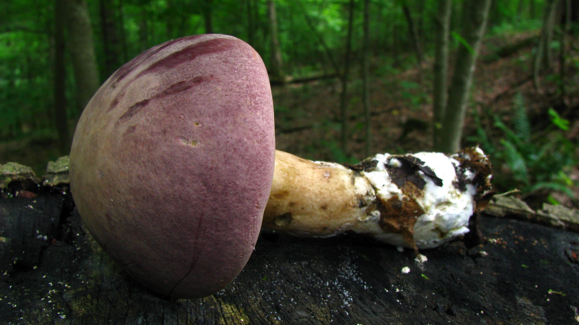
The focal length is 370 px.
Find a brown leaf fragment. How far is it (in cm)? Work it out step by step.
Position in the image: (401, 213)
Opposite edges: (404, 240), (406, 182)
Size in pixels = sqrt((406 - 404)^2 + (240 - 182)^2) = 58 px
Real size ≈ 2.2 cm
Depth = focal length * real size / size in pixels = 370 * 2.2 / 58 = 14.0 cm
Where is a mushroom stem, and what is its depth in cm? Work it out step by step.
Position in the image: (380, 196)
Opposite edges: (267, 203), (491, 192)
Size in pixels = sqrt((491 - 267)^2 + (203 - 192)^2) = 224 px
Real size ≈ 8.7 cm
Depth = focal length * real size / size in pixels = 370 * 8.7 / 224 = 14.4 cm
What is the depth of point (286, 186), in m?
0.130
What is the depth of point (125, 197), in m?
0.098
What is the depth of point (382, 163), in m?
0.151
